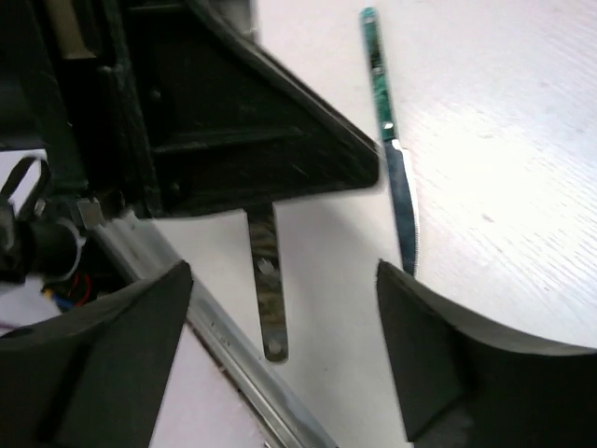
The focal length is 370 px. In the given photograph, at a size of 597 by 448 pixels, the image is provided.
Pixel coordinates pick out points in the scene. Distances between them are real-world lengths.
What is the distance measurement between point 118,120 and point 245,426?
0.292m

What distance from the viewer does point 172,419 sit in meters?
0.346

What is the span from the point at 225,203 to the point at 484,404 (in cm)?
9.6

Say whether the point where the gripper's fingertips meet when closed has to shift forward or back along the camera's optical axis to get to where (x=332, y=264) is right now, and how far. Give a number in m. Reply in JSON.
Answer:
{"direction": "forward", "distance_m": 0.155}

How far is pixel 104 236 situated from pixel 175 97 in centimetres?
33.9

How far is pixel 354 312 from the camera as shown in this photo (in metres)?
0.295

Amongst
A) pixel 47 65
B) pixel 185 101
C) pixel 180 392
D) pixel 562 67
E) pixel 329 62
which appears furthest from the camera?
pixel 180 392

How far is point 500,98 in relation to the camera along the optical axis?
266 mm

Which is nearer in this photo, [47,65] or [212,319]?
[47,65]

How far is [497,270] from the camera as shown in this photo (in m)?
0.260

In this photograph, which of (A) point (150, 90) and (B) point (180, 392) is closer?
(A) point (150, 90)

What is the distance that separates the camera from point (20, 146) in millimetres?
126

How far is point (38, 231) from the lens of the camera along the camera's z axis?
1.155 feet

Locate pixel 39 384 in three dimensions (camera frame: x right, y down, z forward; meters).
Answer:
(-0.046, 0.027, 0.064)

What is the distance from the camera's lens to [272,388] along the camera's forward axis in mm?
319

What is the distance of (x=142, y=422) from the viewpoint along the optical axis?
0.106m

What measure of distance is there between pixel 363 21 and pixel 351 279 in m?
0.218

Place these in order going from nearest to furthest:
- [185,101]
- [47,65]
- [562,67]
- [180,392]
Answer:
1. [47,65]
2. [185,101]
3. [562,67]
4. [180,392]

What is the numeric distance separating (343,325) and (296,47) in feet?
0.818

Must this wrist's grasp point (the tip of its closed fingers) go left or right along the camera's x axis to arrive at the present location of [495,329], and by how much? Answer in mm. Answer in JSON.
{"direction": "right", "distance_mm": 51}

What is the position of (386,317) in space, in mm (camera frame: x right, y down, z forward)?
(33, 33, 137)

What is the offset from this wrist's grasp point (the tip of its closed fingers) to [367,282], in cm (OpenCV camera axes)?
(6.2, 2.6, 14.3)

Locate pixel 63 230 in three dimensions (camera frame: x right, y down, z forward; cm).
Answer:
(-24.6, 0.0, 38.0)

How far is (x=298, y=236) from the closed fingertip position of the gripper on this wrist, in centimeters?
16.8

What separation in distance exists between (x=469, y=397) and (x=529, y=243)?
0.735 ft

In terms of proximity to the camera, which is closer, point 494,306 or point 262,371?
point 494,306

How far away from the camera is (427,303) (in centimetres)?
9.9
